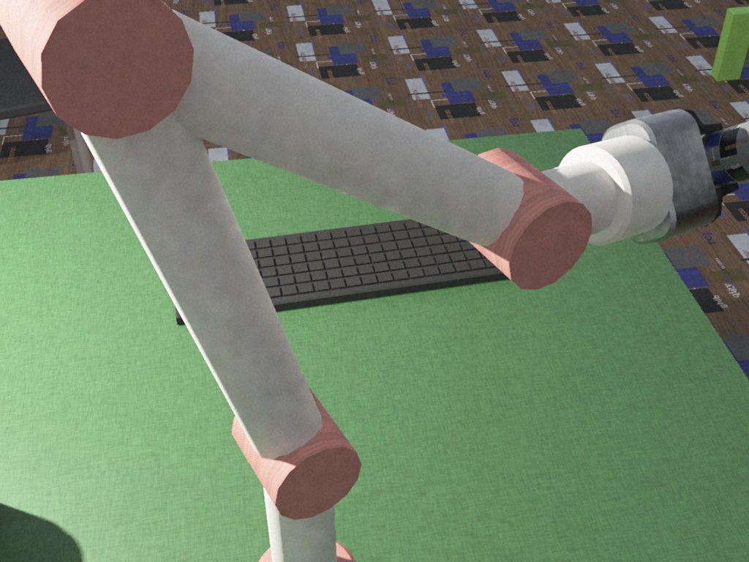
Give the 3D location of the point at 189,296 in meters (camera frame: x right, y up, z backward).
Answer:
(-0.102, -0.008, -0.516)

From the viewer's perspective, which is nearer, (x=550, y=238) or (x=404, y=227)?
(x=550, y=238)

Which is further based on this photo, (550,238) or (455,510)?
(455,510)

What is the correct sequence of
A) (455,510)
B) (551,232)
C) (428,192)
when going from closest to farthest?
(428,192) < (551,232) < (455,510)

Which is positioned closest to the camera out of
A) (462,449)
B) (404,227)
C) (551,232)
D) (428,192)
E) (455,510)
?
(428,192)

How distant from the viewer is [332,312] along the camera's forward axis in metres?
1.079

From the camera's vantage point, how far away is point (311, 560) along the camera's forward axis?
717 millimetres

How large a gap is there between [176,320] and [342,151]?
60.8 centimetres

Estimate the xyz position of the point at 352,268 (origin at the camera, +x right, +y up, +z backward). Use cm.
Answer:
(-2.6, 1.4, -111.5)

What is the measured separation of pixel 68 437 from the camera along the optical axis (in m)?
0.934

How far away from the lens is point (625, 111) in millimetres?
3208

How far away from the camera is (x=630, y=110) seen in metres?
3.215

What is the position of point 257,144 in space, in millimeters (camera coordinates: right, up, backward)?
(-59, 69, -472)

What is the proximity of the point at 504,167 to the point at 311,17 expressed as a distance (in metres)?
3.356

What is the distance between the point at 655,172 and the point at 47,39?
1.391 feet

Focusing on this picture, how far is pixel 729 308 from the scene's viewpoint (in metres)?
2.418

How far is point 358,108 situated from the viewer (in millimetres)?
503

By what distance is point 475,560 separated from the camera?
82.5cm

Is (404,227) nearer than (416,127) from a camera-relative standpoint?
No

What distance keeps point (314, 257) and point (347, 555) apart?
43.3 cm

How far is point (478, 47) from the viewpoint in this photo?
359.2 centimetres

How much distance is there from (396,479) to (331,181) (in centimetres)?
45.6

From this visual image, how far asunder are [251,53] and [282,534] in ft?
1.265
